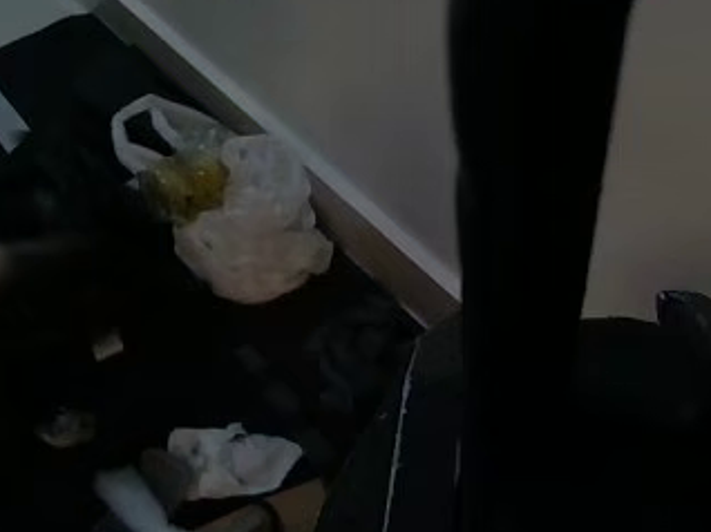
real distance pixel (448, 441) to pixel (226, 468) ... 0.68 metres
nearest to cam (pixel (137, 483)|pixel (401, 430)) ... Pixel (401, 430)
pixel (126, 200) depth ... 0.76 metres
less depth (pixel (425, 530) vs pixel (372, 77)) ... Pixel (425, 530)
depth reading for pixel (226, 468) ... 0.74 metres
